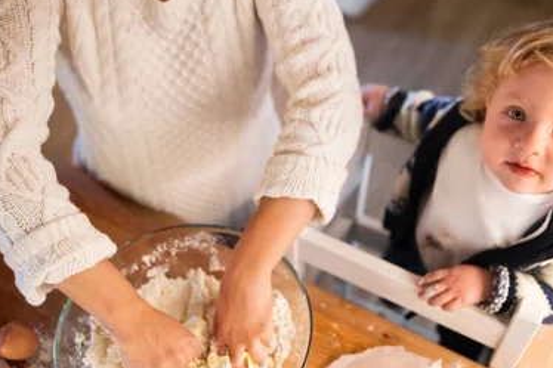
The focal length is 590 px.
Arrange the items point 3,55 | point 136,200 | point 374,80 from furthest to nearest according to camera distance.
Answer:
point 374,80 > point 136,200 > point 3,55

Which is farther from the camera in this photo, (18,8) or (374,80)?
(374,80)

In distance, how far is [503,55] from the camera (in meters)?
0.82

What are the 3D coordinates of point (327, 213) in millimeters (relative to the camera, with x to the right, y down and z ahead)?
(66, 38, 762)

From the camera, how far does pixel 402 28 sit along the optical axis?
8.58 ft

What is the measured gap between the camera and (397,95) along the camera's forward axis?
1.08 meters

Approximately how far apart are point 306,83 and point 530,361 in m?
0.50

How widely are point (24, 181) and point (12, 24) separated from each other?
0.18 m

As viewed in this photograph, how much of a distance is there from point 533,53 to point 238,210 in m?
0.56

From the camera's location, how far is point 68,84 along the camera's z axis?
34.8 inches

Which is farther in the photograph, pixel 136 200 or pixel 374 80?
pixel 374 80

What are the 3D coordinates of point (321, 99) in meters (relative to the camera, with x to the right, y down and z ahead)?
(0.06, -0.11, 0.77)

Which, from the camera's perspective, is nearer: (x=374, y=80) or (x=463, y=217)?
(x=463, y=217)

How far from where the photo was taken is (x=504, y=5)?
2614mm

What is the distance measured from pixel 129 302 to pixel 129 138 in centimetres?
30

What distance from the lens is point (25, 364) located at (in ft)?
2.67

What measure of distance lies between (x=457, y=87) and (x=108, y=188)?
1682 mm

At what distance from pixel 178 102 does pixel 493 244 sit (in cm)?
54

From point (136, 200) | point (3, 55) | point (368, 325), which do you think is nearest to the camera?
point (3, 55)

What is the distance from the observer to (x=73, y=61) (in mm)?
832

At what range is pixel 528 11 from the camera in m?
2.55

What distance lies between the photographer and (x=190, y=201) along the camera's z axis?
1018 millimetres

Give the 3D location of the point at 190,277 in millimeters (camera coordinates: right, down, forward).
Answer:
(-124, 135, 866)
